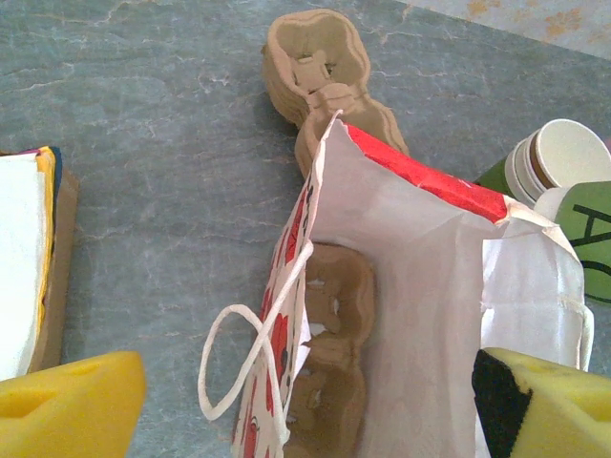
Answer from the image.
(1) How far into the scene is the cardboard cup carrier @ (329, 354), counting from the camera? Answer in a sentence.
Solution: In this image, the depth of the cardboard cup carrier @ (329, 354) is roughly 369 mm.
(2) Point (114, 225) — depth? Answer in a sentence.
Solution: Along the camera's viewing axis, point (114, 225) is 390 mm out.
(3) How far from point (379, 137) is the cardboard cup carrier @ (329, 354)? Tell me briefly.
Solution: Straight-line distance, the cardboard cup carrier @ (329, 354) to point (379, 137): 232 mm.
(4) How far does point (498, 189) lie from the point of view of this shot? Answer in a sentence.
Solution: From the lens, point (498, 189) is about 416 mm away.
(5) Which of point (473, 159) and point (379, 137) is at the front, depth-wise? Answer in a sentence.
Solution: Of point (379, 137) and point (473, 159), the one nearer the lens is point (379, 137).
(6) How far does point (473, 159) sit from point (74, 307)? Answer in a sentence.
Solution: Point (473, 159) lies at a distance from point (74, 307) of about 516 mm.
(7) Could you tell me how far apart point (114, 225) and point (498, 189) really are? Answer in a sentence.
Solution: The vector from point (114, 225) to point (498, 189) has a length of 418 mm.
